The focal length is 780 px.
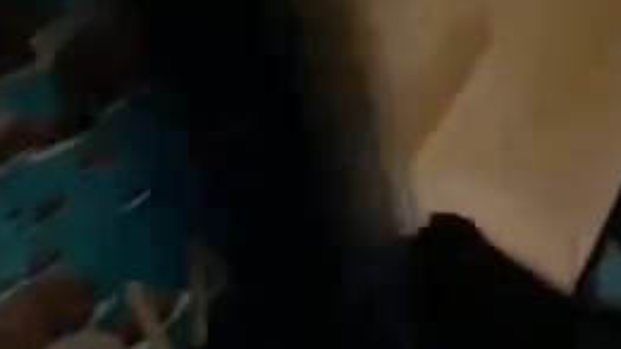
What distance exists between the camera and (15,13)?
13.1 cm

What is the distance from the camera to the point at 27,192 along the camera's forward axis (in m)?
0.14

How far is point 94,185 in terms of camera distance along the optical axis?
0.495ft

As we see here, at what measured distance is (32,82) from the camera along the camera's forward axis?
0.448 ft

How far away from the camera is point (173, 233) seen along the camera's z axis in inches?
6.66

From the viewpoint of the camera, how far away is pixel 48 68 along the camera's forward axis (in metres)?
0.14

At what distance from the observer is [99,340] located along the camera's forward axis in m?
0.16

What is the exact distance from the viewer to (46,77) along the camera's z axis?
13.8cm

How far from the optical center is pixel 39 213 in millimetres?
143
